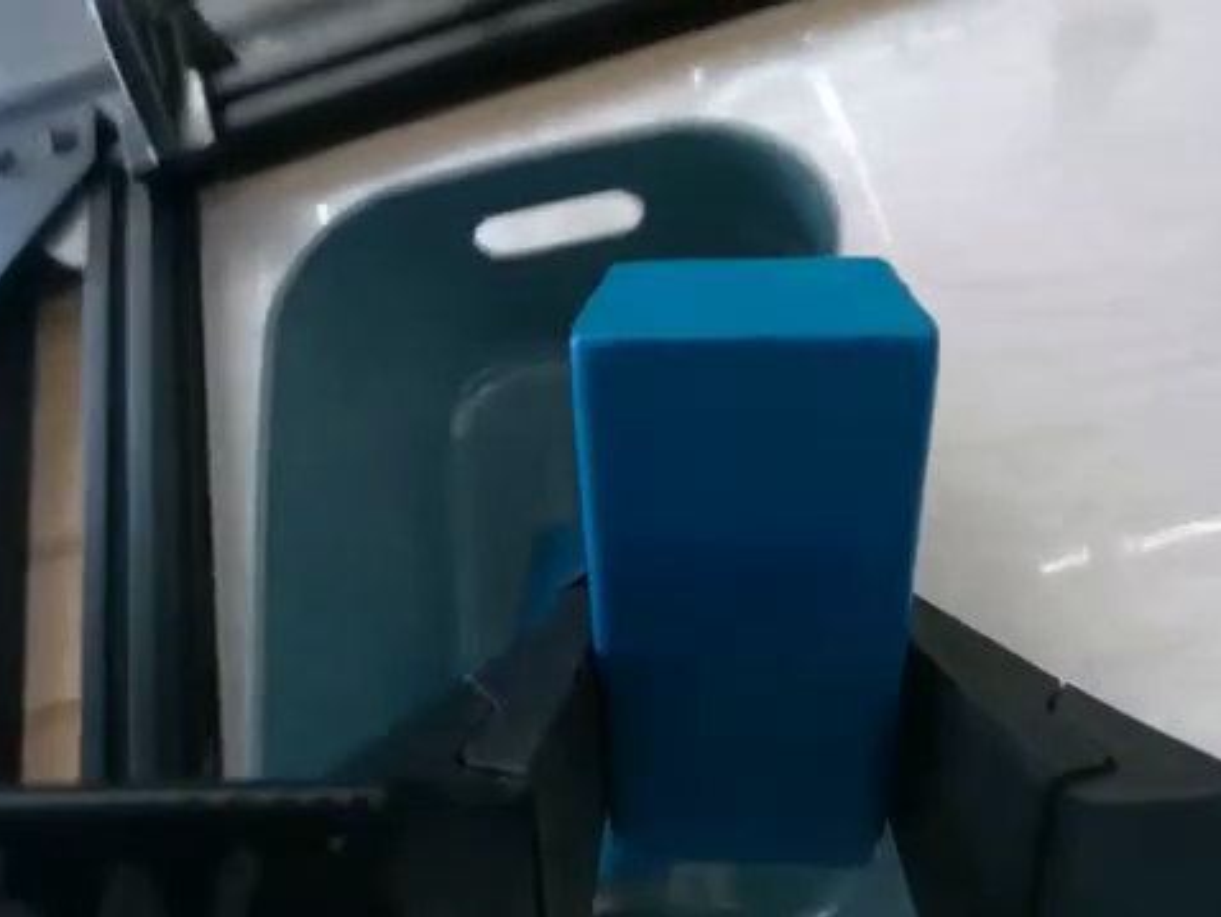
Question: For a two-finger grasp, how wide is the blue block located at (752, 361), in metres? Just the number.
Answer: 0.029

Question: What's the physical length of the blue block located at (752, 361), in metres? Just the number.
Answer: 0.063

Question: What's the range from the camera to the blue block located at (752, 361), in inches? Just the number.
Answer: 2.6

